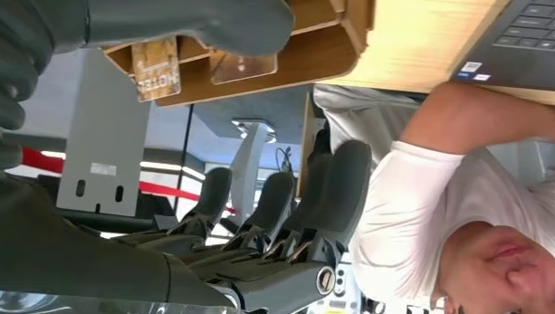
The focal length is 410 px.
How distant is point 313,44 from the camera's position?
0.250m

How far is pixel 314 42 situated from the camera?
0.821 ft

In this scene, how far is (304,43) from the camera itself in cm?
25.5

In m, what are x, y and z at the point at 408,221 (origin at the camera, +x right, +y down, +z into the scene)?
(0.184, 0.090, 0.556)

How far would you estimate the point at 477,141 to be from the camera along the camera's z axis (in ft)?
1.612

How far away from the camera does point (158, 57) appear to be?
0.296 meters

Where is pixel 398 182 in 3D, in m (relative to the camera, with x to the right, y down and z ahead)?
(0.162, 0.034, 0.531)

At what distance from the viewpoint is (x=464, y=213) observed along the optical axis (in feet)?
2.127

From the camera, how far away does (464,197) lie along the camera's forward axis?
2.162ft

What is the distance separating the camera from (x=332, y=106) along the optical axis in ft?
3.061

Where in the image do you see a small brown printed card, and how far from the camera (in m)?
[157,70], 0.299 m
